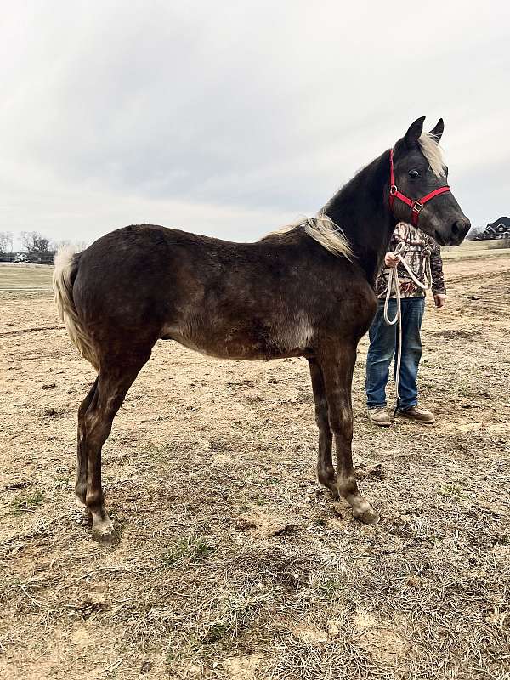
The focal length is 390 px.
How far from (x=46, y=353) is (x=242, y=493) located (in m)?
6.50

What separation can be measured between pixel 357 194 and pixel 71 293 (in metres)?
2.54

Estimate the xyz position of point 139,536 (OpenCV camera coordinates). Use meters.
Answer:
(-0.87, 1.49, 2.96)

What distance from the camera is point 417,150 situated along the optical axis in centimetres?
324

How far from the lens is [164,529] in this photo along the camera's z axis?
3.03 meters

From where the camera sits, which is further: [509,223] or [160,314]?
[509,223]

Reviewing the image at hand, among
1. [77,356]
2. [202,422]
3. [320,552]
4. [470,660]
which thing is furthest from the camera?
[77,356]

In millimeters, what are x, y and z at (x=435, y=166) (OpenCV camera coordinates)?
(1487, -1431, 3219)

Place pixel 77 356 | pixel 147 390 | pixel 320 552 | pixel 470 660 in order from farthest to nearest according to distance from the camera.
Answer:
pixel 77 356 → pixel 147 390 → pixel 320 552 → pixel 470 660

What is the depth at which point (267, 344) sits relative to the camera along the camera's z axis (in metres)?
3.13

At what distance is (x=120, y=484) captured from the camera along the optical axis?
12.0 ft

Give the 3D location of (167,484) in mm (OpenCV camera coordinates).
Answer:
(-818, 1352, 3668)

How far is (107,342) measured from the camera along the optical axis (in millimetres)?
2859

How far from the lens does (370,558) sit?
2697 mm

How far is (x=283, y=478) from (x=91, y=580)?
71.3 inches

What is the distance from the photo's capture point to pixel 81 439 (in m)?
3.28

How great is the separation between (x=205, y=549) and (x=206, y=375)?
428cm

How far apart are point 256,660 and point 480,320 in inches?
411

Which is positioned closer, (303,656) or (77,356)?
(303,656)

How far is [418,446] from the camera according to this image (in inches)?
171

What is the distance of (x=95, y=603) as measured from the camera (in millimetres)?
2332

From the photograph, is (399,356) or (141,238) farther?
(399,356)

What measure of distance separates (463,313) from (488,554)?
388 inches
